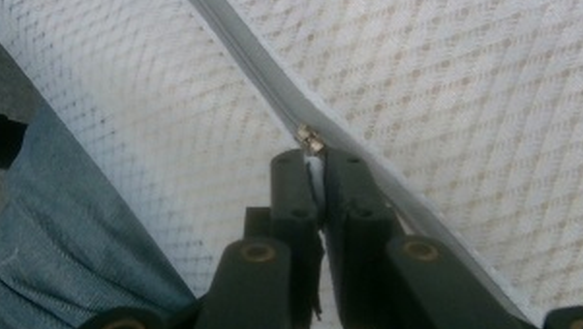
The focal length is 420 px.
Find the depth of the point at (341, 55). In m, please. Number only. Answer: 0.146
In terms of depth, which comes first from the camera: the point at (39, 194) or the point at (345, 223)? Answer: point at (345, 223)
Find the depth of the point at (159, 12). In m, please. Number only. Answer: 0.164
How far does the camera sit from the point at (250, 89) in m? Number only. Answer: 0.153
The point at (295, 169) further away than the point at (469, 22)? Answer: no
